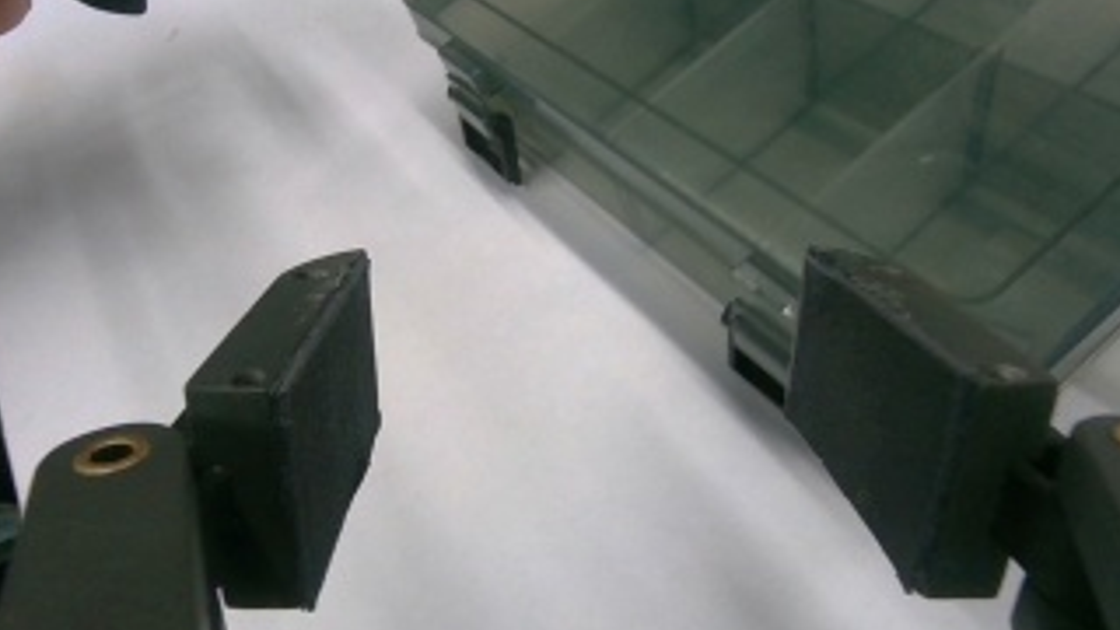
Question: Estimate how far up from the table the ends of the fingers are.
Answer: I'd estimate 7.1 cm.

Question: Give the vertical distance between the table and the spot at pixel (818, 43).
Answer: Its height is 2.3 cm.

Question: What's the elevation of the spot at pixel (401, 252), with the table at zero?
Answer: It's 0.0 cm up.

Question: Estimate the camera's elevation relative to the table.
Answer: It's 16.7 cm up.

